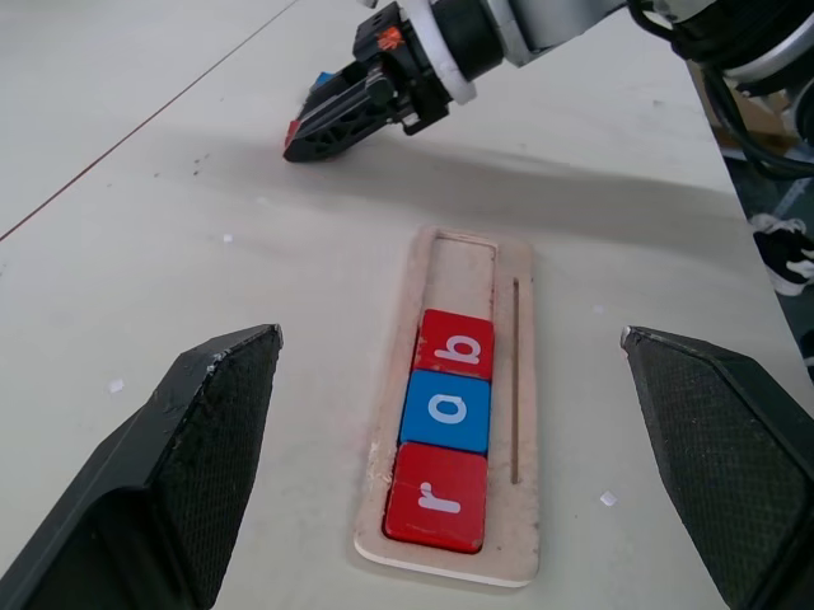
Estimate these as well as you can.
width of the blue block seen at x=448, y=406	3cm
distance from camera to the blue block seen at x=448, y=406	19cm
